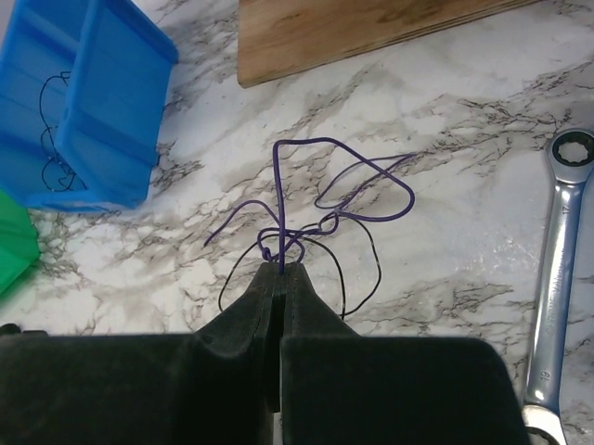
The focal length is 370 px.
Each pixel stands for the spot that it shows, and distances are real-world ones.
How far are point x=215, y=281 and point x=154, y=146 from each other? 7.3 inches.
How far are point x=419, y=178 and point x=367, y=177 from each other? 1.7 inches.
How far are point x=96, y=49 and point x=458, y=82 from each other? 13.2 inches.
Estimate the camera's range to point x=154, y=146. 16.6 inches.
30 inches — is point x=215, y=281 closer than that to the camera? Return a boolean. True
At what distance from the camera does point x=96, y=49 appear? 13.7 inches.
